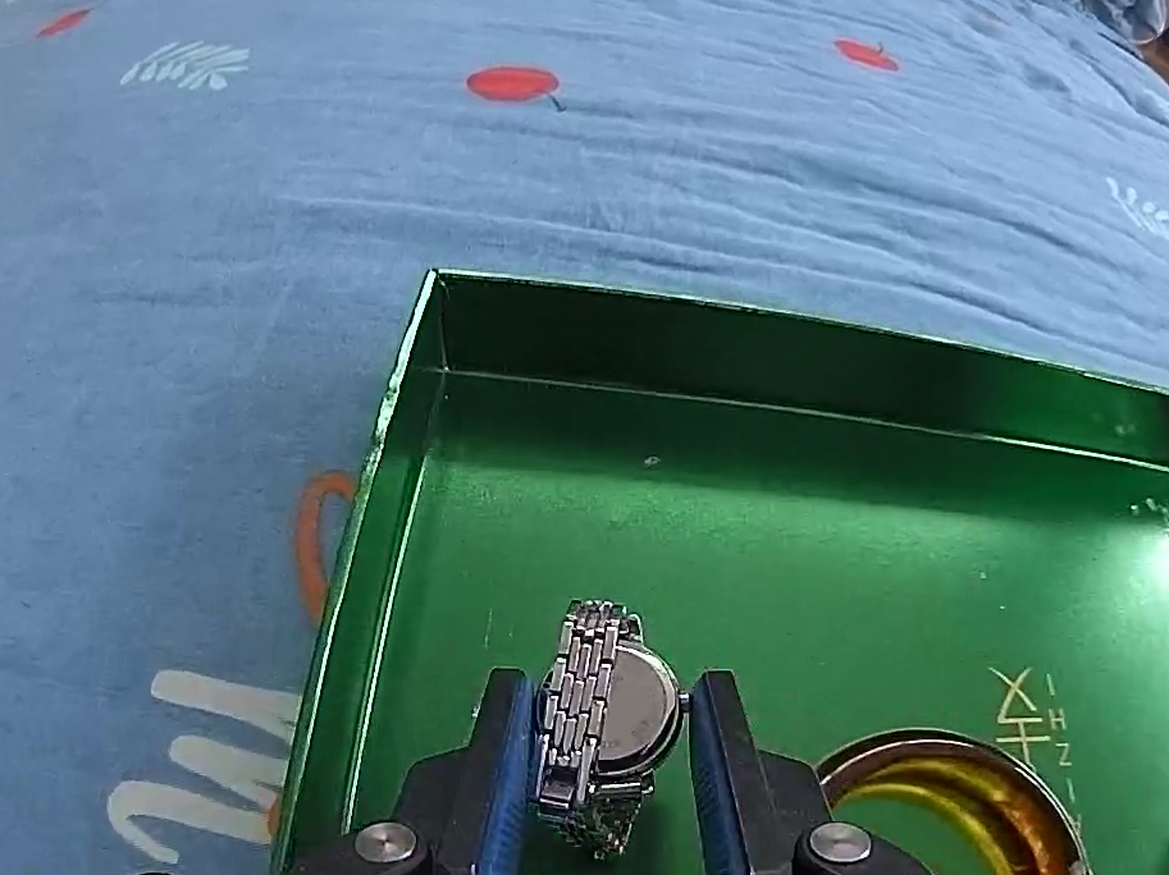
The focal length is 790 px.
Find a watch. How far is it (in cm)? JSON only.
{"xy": [611, 708], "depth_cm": 11.2}
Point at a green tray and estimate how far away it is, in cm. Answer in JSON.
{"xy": [1109, 581], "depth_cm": 19.6}
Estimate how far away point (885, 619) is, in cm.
18.1
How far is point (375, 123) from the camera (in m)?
0.299
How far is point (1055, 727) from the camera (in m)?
0.166
